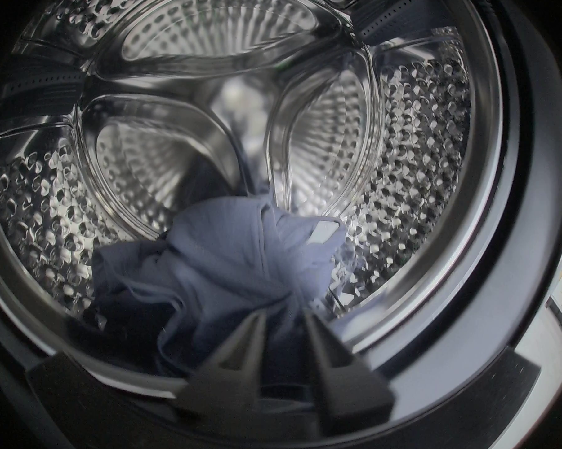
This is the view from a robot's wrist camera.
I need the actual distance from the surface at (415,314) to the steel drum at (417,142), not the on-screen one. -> approx 22.8 cm
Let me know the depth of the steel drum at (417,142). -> 17.1 cm or so.
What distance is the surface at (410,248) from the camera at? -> The camera is 17.8 cm from the surface at (410,248).
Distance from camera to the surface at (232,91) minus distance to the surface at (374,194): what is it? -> My estimate is -10.1 cm.
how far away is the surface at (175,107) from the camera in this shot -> Estimated at 14.5 cm.
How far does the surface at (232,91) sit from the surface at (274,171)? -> Straight line: 11.9 cm.
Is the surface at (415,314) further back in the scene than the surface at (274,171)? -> no
